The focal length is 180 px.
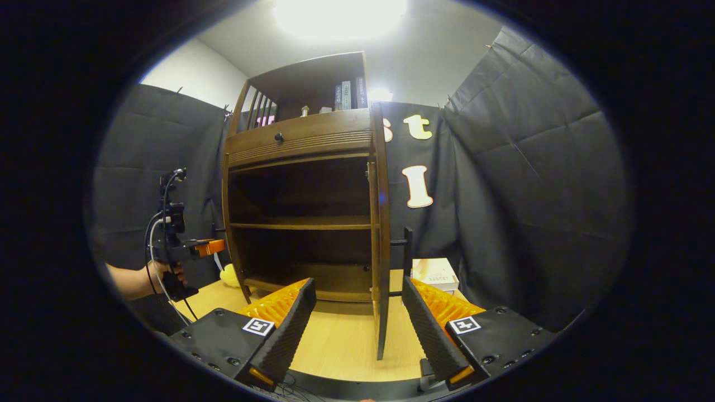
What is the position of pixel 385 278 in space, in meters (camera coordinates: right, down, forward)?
(0.033, 0.101, 0.201)

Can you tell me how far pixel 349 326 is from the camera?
1.523ft

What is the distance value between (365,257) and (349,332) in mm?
499

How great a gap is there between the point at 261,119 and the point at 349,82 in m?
0.496

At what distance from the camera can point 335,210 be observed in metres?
0.870

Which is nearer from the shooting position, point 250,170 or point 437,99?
point 250,170

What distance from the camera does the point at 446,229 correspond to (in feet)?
3.524

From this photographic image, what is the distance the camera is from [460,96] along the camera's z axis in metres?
0.845

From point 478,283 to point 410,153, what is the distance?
1.037 meters

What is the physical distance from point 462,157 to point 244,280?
138.6cm

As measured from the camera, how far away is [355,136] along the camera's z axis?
0.467 metres

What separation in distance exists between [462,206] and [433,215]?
0.697 feet

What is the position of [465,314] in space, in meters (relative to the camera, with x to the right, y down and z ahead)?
(0.065, 0.076, 0.076)

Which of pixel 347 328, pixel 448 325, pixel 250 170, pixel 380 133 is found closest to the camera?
pixel 448 325

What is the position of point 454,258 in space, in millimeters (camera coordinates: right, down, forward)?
(647, 410, 1039)

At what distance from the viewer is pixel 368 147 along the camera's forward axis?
463 mm

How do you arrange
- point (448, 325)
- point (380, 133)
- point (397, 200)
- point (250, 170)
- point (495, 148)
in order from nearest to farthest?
point (448, 325) < point (380, 133) < point (250, 170) < point (495, 148) < point (397, 200)

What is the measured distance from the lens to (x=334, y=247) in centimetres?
91.8

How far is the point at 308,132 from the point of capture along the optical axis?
0.482 m

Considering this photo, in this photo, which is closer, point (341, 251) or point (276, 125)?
point (276, 125)

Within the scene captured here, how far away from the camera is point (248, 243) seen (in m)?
0.670

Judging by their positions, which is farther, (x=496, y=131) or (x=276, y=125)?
(x=496, y=131)

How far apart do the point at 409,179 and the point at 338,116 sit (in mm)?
774
